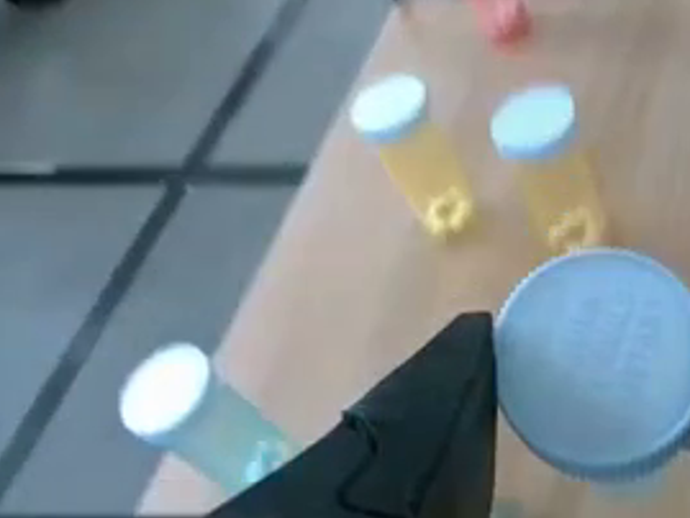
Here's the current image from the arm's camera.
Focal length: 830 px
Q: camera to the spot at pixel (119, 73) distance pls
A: about 262.9 centimetres
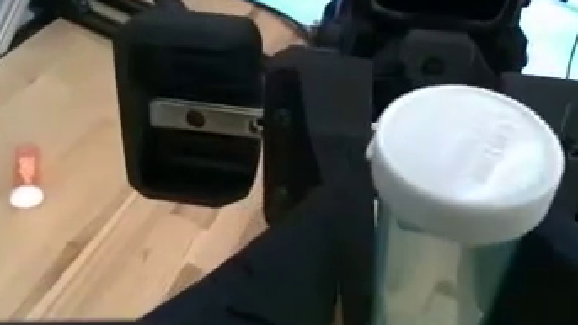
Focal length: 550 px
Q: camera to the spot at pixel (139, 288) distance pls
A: about 53.1 centimetres
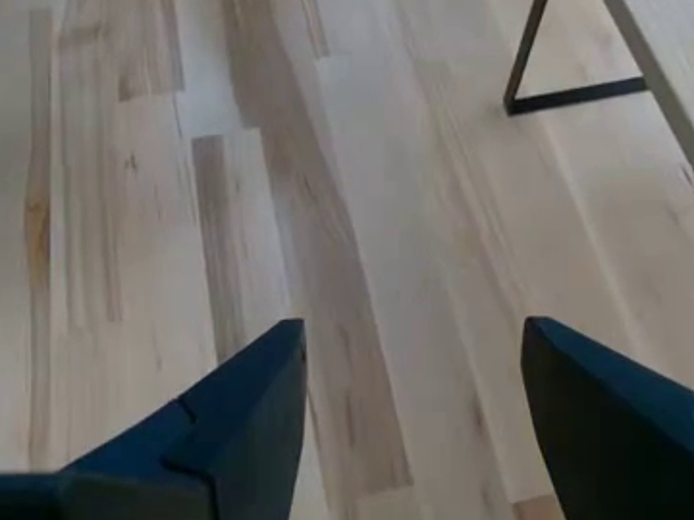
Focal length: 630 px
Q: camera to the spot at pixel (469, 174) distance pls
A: about 38.2 centimetres
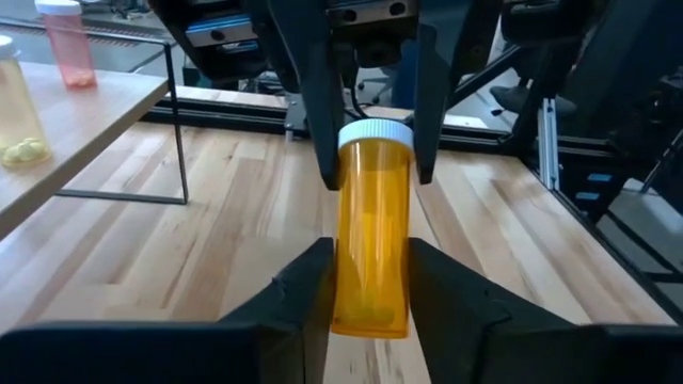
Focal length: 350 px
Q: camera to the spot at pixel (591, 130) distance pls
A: about 239.7 centimetres
